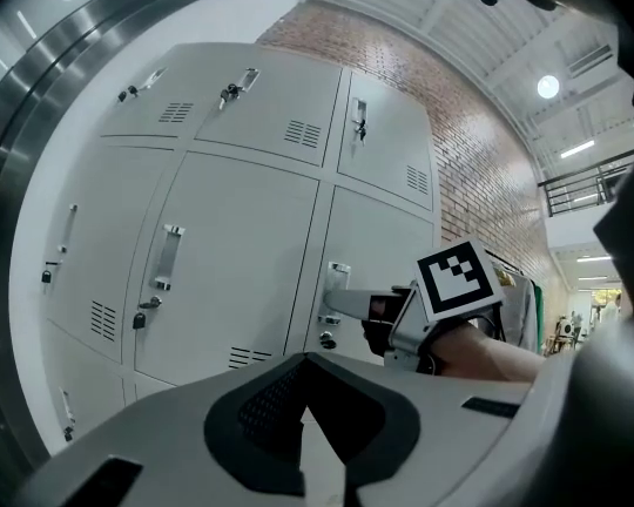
Camera distance of pixel (210,143)? Reply in plain English.
Looking through the camera, pixel (210,143) is about 275 mm away.
camera to pixel (211,197) distance pls
Reply in plain English.
Looking through the camera, pixel (211,197) is about 265 mm away.
How far from the camera would you say pixel (370,295) is? Reply in plain English.
Judging by eye, pixel (370,295) is 181 mm from the camera.
dist pixel (288,157) to pixel (415,202)? Reply in plain English.
Measured point to point, pixel (288,157) and pixel (415,202) are 295 mm apart.
camera to pixel (344,350) distance pls
Reply in plain English.
From the lens, pixel (344,350) is about 290 mm away.
Any idea how far pixel (370,295) is from pixel (344,350)? Reply in plain English.
Measured point to point, pixel (370,295) and pixel (344,350) are 170 mm apart.
Need depth of pixel (415,202) from the camera. Reply in plain English.
The estimated depth of pixel (415,202) from the camera is 379 mm.
Estimate how far from the lens pixel (288,157) is. Reply in plain English.
Along the camera's viewing axis, pixel (288,157) is 311 mm out.
